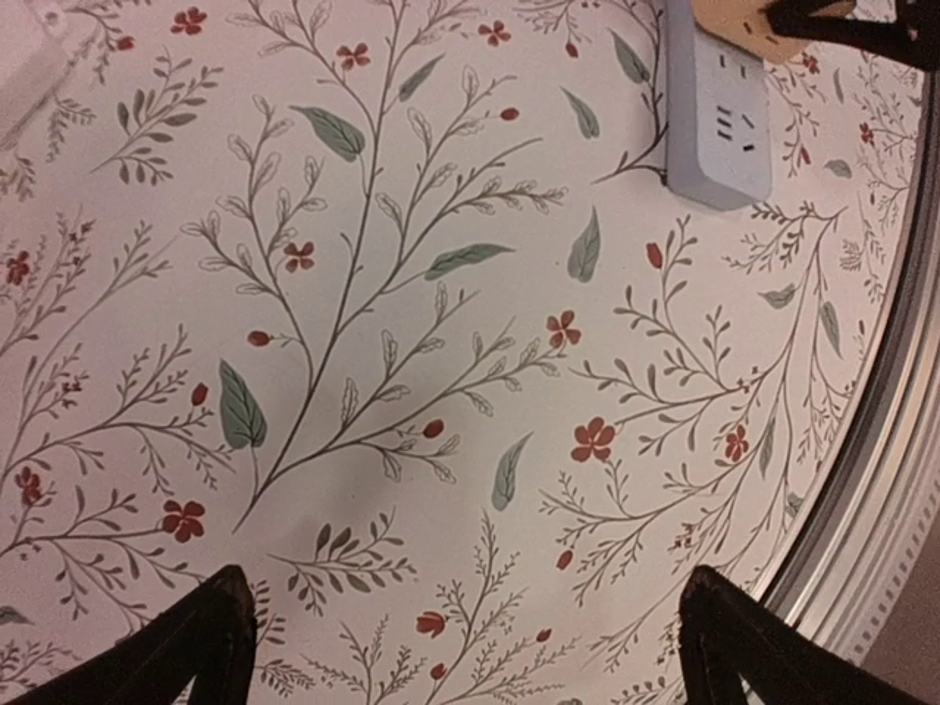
Q: Which half of the frame is the worse place to drop a tool that must not touch the white power strip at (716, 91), right or left? Format: JSON
A: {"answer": "right"}
Q: Suppose the image were accidentally flipped top-to-bottom. On which side of centre would the white power strip then be, left or right? Format: JSON
A: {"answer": "right"}
